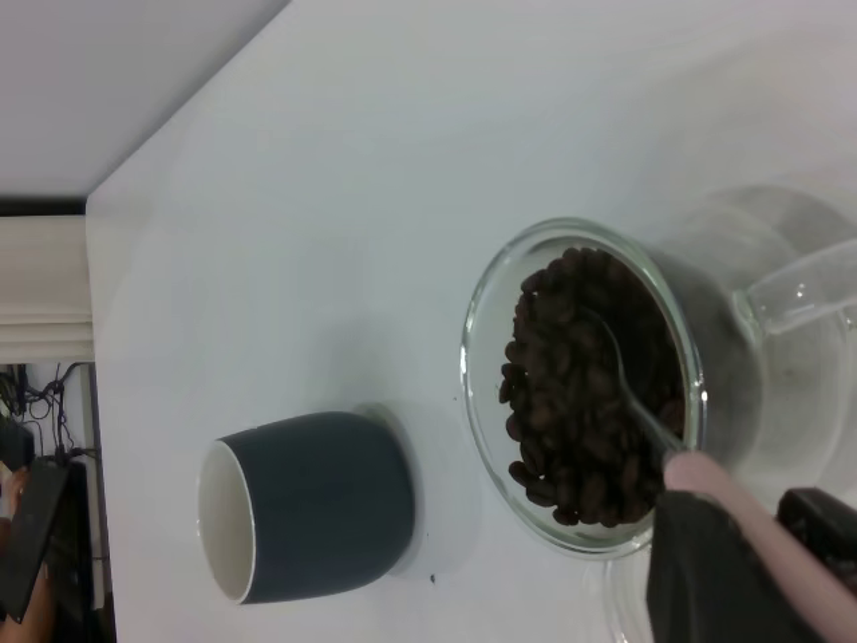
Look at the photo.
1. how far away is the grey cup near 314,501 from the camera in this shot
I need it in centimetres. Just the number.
38.3
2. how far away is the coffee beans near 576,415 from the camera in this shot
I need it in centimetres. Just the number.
22.4
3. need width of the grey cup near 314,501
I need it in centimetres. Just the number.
11.5
